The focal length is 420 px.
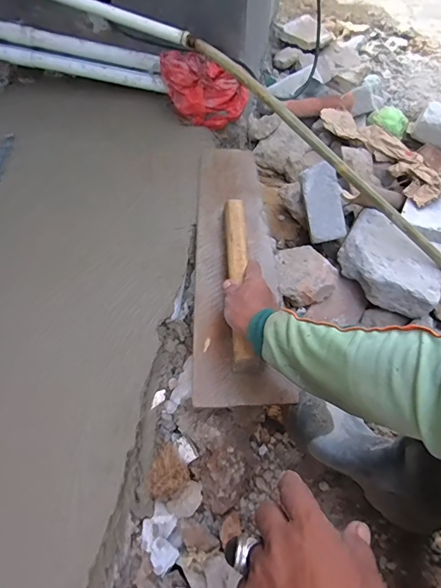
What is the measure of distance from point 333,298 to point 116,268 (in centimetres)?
43.4

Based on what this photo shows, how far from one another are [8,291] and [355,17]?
77.33 inches

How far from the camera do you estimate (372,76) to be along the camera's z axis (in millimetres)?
1423

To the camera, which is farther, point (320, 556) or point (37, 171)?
point (37, 171)

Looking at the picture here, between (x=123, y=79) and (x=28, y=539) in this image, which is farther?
(x=123, y=79)

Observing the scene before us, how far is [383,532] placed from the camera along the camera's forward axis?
64.1 cm

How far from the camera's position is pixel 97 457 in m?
0.577

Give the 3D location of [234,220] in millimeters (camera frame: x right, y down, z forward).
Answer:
(23, -125, 708)

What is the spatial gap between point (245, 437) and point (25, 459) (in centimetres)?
32.4

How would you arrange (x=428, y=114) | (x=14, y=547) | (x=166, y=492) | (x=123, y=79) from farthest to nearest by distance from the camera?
1. (x=428, y=114)
2. (x=123, y=79)
3. (x=166, y=492)
4. (x=14, y=547)

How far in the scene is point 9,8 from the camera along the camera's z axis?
87.0 centimetres

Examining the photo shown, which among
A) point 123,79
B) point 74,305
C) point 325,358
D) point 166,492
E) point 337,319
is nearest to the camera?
point 325,358

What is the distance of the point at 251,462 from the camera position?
2.245ft

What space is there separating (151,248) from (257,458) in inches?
15.81

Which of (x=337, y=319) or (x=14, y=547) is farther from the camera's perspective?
(x=337, y=319)

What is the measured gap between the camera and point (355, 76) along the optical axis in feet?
4.591

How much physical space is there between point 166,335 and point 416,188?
2.101 ft

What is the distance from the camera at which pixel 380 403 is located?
400mm

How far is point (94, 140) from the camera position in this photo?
2.901 ft

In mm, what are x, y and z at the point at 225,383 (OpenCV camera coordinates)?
(7, 128, 597)

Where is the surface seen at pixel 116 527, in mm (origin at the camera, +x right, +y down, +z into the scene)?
(-140, 315, 562)

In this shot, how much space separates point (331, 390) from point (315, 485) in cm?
30.2

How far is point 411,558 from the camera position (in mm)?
624
